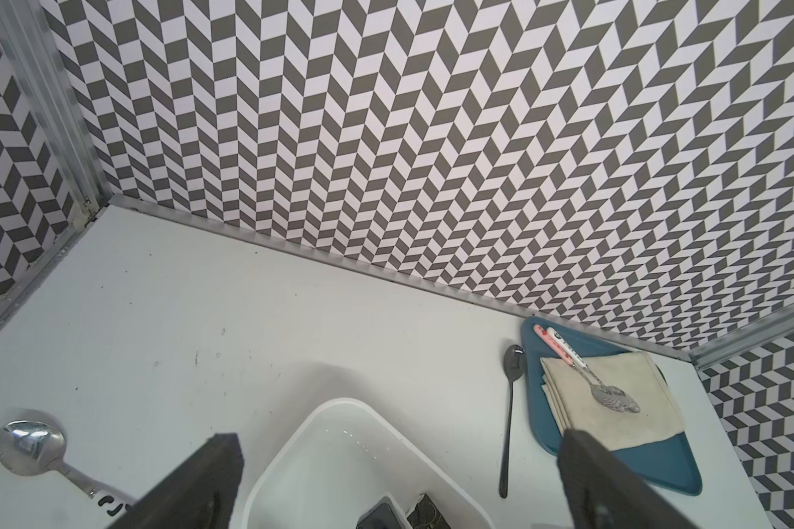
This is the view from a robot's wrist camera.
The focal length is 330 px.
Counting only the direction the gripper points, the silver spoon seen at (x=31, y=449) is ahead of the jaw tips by 14.1 cm.
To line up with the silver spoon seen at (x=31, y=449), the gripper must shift left.
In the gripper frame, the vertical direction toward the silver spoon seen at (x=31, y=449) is down.
